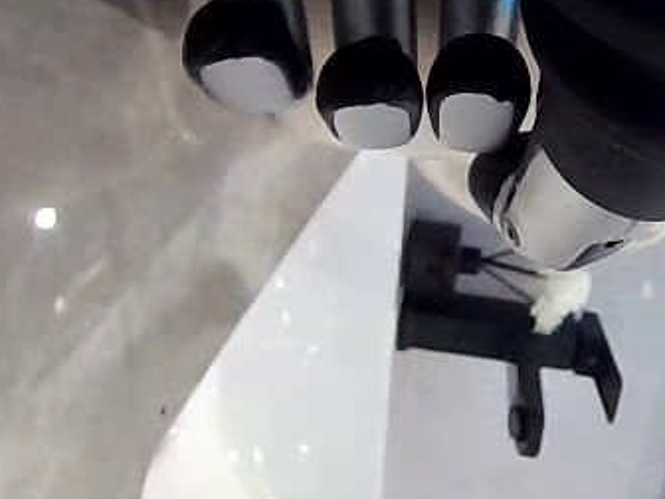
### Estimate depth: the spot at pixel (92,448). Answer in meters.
0.129 meters

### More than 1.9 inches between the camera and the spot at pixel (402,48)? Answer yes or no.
yes

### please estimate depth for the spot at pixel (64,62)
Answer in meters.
0.099 meters

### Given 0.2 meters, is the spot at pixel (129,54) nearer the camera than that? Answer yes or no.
yes

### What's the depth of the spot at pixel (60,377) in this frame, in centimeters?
11.6 centimeters

